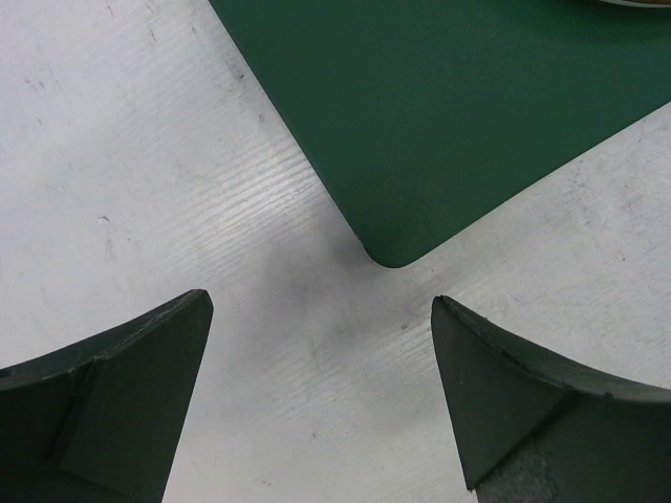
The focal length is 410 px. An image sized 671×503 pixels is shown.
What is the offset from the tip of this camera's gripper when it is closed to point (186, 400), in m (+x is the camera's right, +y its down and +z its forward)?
(-0.041, 0.028, -0.021)

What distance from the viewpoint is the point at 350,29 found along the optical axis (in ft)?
0.613

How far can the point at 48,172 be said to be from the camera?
199 millimetres

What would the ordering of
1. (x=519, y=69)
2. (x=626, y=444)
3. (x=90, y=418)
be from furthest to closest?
1. (x=519, y=69)
2. (x=90, y=418)
3. (x=626, y=444)

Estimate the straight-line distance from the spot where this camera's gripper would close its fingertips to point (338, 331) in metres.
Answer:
0.064

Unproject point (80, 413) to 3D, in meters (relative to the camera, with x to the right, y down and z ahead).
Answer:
(-0.047, 0.029, 0.076)

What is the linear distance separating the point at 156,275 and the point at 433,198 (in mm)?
141

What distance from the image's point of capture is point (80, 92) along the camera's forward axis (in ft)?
0.637

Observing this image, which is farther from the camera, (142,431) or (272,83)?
(272,83)

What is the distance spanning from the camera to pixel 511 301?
206 millimetres

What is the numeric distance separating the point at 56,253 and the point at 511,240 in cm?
22.7

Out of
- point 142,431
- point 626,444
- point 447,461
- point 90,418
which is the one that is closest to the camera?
point 626,444

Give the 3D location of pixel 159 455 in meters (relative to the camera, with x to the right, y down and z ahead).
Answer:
(-0.047, 0.054, 0.110)

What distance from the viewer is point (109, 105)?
195 mm

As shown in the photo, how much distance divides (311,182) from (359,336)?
80mm

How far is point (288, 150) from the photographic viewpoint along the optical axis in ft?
0.646

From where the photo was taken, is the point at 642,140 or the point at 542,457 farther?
the point at 642,140

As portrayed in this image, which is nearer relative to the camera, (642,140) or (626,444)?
(626,444)

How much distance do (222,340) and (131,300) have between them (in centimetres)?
5.0

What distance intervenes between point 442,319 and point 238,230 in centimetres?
11.2

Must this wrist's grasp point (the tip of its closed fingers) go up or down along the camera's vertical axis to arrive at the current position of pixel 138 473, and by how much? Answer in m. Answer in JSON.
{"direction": "down", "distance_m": 0.035}

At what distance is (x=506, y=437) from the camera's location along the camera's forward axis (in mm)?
84

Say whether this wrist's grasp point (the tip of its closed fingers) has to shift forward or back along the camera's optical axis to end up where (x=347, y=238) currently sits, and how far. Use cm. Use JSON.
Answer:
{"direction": "forward", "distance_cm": 5.3}

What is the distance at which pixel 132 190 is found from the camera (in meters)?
0.200

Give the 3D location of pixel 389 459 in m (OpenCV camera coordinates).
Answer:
(0.030, 0.108, 0.218)

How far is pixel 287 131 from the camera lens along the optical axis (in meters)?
0.196

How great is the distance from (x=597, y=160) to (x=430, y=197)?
82 millimetres
